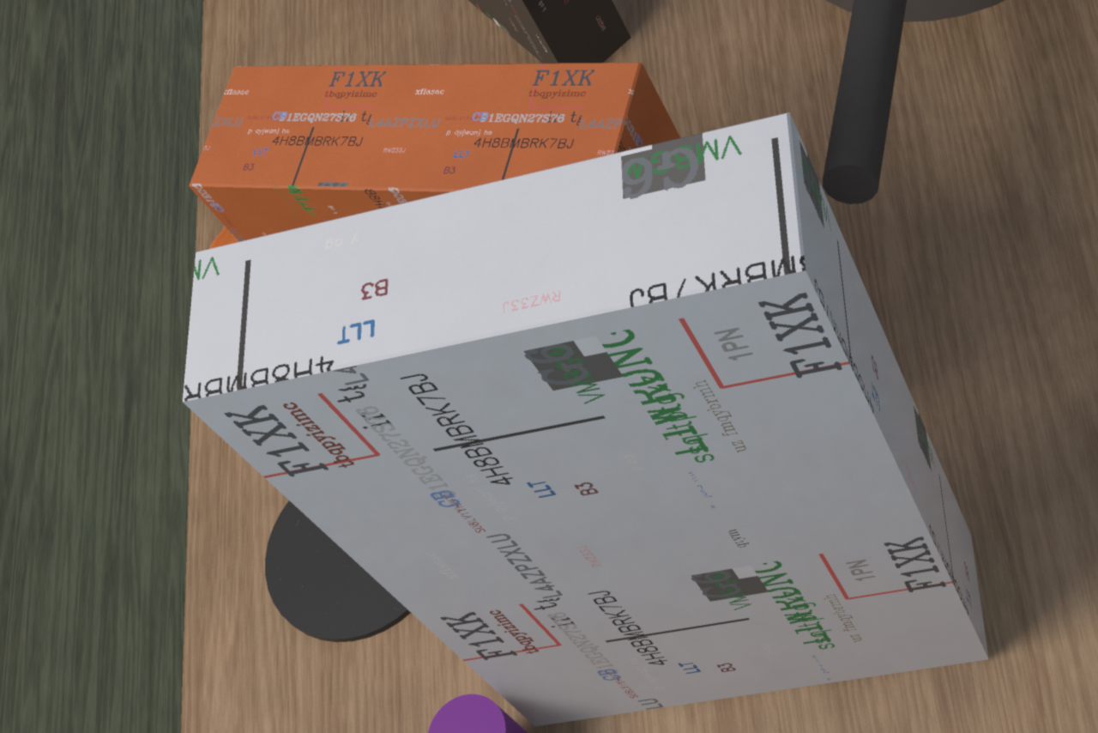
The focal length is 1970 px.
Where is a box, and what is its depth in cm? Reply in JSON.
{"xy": [602, 427], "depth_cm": 60.3}
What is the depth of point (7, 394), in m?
1.487
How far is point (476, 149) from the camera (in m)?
0.703
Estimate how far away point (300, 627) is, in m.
0.886
